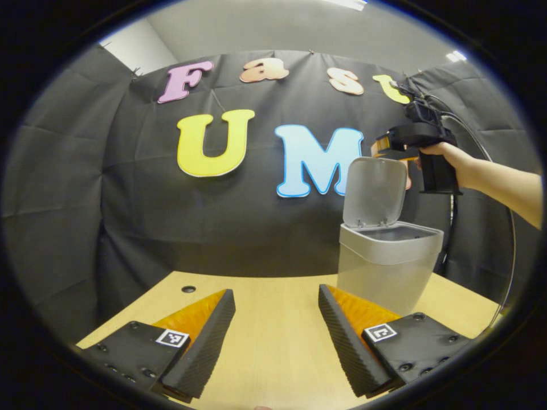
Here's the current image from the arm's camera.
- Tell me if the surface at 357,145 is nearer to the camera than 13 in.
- No
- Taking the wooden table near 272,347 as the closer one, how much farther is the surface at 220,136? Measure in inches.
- The surface at 220,136 is 14.9 in farther back.
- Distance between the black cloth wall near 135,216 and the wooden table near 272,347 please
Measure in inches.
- I'd say 31.4 in.
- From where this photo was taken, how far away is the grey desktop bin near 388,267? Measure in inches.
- It's 10.6 in away.
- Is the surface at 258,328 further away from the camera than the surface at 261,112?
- No
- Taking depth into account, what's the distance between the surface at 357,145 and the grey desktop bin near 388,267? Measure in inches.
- About 24.4 in apart.
